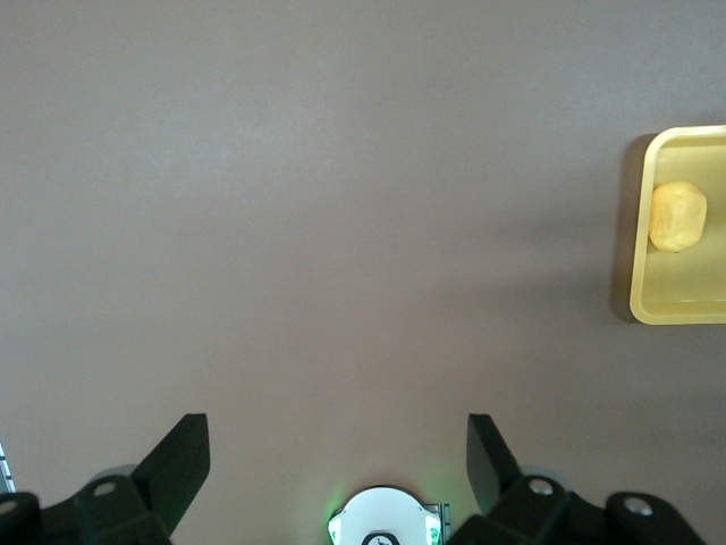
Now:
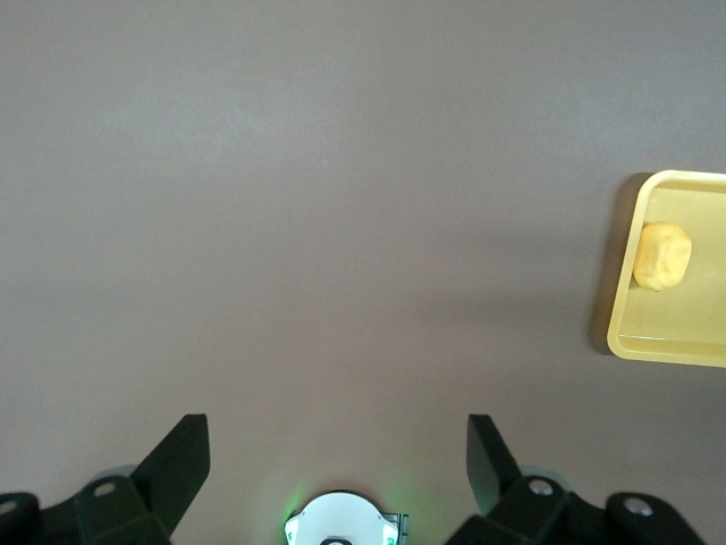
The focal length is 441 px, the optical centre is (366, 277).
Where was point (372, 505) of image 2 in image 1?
[412, 498]
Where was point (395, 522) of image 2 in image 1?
[436, 513]
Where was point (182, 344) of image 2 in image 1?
[209, 357]
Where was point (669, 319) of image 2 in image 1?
[693, 279]
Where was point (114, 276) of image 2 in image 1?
[137, 297]
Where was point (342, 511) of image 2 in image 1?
[382, 506]
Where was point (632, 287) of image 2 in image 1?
[650, 251]
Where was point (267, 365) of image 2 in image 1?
[293, 368]
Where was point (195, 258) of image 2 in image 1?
[213, 271]
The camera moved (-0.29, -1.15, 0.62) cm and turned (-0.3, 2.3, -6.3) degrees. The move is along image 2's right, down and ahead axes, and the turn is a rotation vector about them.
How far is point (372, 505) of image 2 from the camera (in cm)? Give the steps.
In image 1: (412, 498)
Lens distortion: small
Corrected for the turn = (412, 498) rotated by (0.3, -2.3, 6.3) degrees = (370, 497)
Parallax in y = 497 − 505 = -8 px, too small to triangulate
Depth ≈ 70.4 cm
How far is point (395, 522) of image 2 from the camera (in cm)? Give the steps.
In image 1: (436, 513)
Lens distortion: small
Corrected for the turn = (436, 513) rotated by (0.3, -2.3, 6.3) degrees = (392, 514)
Parallax in y = 514 − 522 = -8 px, too small to triangulate
Depth ≈ 71.8 cm
